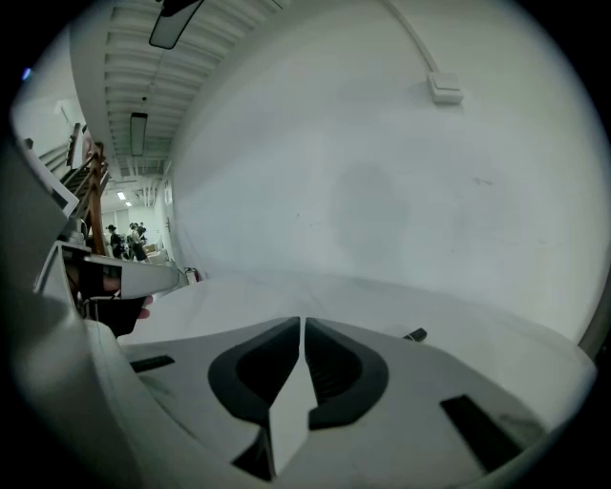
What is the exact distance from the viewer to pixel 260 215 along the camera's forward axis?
629mm

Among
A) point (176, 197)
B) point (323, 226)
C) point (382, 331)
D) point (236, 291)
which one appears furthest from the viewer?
point (176, 197)

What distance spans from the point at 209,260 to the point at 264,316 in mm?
992

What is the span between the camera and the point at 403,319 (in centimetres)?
25.5

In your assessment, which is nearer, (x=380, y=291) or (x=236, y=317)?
(x=236, y=317)

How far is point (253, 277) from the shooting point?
50.2 cm

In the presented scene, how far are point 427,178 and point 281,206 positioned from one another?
0.494 metres

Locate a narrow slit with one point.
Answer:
(301, 320)

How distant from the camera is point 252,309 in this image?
1.077 ft

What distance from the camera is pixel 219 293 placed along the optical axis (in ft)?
1.284

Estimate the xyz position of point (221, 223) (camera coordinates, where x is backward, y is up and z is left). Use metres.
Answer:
(-0.827, 0.125, 0.523)

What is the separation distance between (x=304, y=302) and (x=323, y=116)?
0.583 m

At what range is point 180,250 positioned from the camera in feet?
5.101

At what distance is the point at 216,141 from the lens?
75.5cm

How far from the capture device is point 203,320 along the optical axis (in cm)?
27.7

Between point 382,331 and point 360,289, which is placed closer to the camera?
point 382,331

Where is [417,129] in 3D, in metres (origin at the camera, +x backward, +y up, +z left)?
(-0.264, 0.307, -0.301)

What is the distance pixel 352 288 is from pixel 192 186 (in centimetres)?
146.7

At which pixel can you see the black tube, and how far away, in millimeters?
(415, 334), 189 millimeters
